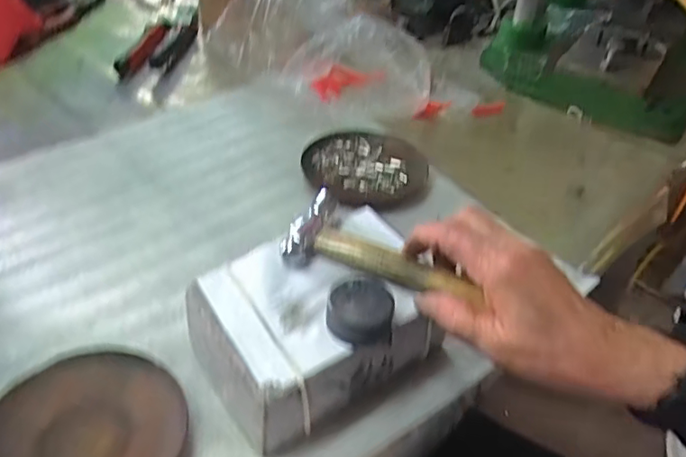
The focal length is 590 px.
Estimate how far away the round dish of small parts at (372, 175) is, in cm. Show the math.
Edges: (300, 161), (428, 178)
True size: about 12.4 cm
Size in pixels = sqrt((428 - 300)^2 + (178 - 161)^2) = 129 px
Distance = focal length * true size / size in pixels = 590 * 12.4 / 129 = 56.7 cm
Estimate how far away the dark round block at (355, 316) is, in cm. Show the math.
Edges: (325, 312), (394, 312)
True size: about 3.9 cm
Size in pixels = 394 - 325 = 69 px
Distance = focal length * true size / size in pixels = 590 * 3.9 / 69 = 33.3 cm
